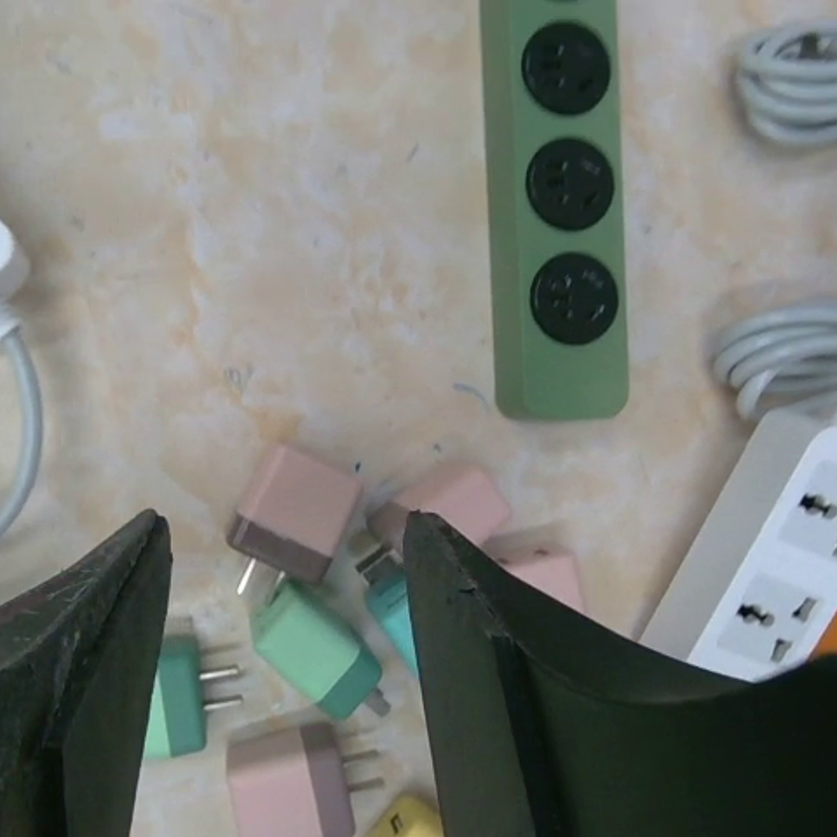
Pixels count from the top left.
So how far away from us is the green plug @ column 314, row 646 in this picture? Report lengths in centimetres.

27.7 centimetres

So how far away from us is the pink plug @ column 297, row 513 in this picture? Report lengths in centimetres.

28.8 centimetres

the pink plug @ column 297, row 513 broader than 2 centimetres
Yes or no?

yes

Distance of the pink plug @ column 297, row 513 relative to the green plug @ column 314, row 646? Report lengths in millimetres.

49 millimetres

